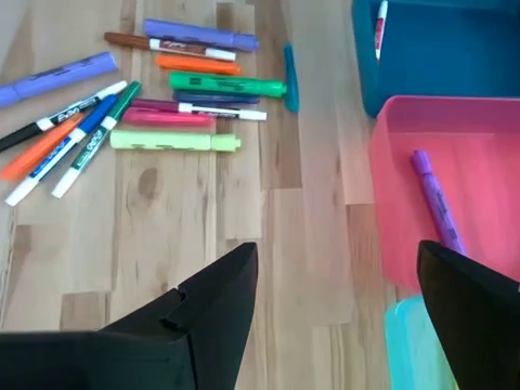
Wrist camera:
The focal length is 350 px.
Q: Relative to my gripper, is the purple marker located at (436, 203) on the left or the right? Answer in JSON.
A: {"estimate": "right"}
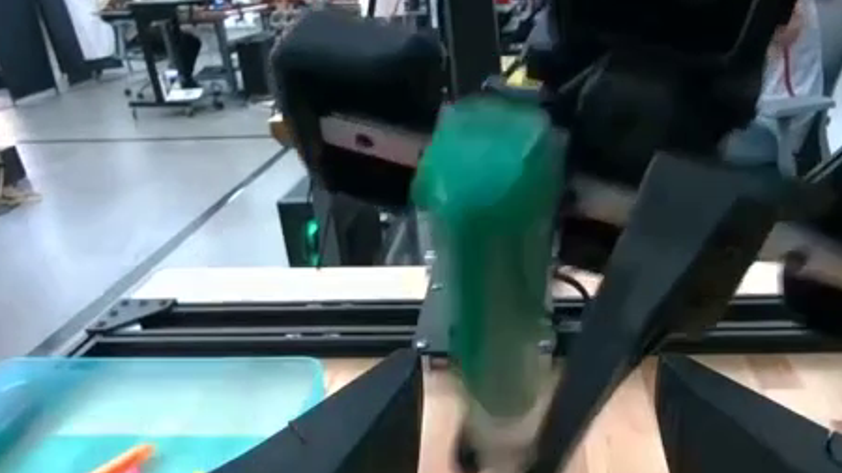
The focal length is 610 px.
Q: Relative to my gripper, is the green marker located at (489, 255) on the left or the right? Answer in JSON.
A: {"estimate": "left"}
